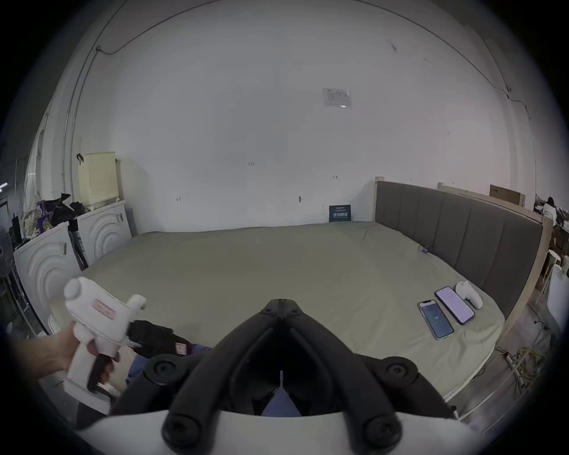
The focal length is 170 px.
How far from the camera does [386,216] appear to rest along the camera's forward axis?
99.3cm

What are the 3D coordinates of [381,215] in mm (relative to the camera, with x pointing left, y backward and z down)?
(-678, -1047, -88)

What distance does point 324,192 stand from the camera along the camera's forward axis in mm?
1203

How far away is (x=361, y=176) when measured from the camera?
1.164 m

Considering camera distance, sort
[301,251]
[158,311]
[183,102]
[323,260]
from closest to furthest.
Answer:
[158,311] → [323,260] → [301,251] → [183,102]

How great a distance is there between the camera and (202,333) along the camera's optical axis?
0.350 meters

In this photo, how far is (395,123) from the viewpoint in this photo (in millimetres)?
1018

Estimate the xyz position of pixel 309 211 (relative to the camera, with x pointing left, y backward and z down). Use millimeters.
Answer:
(-189, -1240, -118)

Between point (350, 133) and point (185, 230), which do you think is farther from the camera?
point (185, 230)

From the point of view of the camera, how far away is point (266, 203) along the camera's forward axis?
1216 mm

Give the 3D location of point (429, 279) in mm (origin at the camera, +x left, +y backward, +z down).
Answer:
(-519, -438, 186)

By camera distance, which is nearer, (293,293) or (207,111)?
(293,293)

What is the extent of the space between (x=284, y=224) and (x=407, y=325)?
1039 mm

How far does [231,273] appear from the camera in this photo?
0.633 meters

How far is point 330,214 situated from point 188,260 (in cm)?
100.4

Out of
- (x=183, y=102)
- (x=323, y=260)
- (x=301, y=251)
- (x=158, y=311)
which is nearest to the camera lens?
(x=158, y=311)

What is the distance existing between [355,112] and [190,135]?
1285mm

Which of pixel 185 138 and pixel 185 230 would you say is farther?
pixel 185 230

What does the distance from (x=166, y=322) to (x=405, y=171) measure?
1744mm

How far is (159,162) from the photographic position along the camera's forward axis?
109.5cm

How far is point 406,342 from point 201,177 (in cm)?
143.8

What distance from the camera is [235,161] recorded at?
3.694ft

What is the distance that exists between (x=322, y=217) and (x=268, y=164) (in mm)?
554
